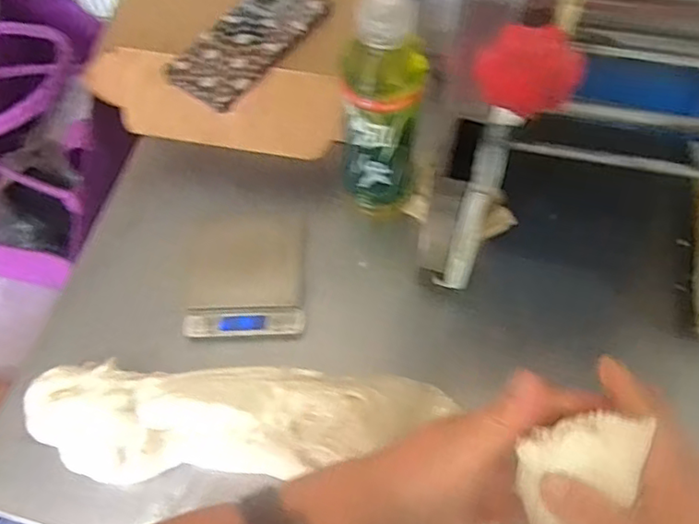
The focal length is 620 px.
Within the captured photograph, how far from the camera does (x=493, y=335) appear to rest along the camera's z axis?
592 mm

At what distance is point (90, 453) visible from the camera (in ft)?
1.537

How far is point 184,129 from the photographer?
24.00 inches

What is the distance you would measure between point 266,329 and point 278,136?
0.609ft

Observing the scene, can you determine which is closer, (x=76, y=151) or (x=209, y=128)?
(x=209, y=128)

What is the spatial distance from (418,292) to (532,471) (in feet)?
0.979

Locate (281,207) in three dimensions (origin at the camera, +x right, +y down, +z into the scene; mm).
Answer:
(-66, -54, 605)

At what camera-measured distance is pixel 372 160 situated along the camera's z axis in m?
0.556

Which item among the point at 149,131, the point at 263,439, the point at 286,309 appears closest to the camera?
the point at 263,439

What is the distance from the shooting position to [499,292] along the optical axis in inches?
23.74

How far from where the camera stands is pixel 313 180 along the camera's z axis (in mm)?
611

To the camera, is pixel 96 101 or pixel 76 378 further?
pixel 96 101

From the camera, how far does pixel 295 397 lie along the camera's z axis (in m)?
0.470

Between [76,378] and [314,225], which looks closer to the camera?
[76,378]

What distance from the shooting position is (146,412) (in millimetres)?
475

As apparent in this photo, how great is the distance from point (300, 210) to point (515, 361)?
0.248 m

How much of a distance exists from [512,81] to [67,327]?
44.9 centimetres

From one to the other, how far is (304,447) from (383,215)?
0.253 metres

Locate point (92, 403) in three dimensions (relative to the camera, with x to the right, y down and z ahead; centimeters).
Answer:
(-20.1, 11.1, 48.1)

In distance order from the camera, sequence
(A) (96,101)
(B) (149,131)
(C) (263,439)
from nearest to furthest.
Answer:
(C) (263,439) < (B) (149,131) < (A) (96,101)

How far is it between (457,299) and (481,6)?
1.133ft

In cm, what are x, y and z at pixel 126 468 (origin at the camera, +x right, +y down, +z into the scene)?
(-17.2, 15.9, 47.3)

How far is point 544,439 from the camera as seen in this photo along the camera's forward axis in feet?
1.035
